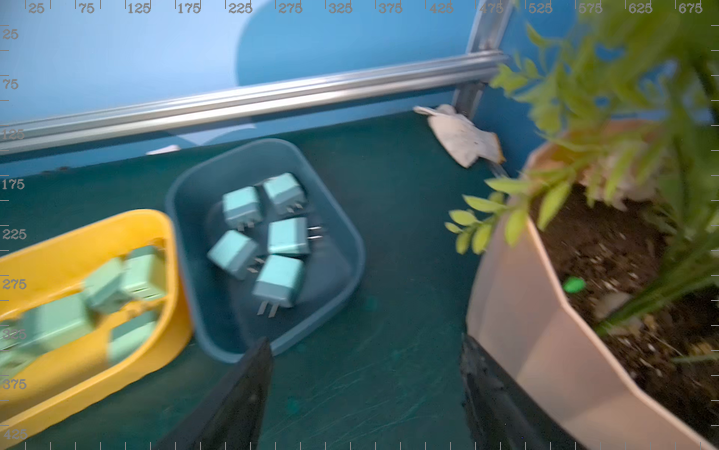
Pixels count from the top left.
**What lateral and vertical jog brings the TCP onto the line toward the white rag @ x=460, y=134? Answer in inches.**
6.6 to the right, 0.3 up

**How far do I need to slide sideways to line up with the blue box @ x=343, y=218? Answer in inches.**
0.9 to the left

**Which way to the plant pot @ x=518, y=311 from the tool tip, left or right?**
right

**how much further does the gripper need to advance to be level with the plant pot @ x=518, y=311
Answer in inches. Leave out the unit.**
2.5

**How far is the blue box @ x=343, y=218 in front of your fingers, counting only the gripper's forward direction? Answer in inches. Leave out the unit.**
7.4

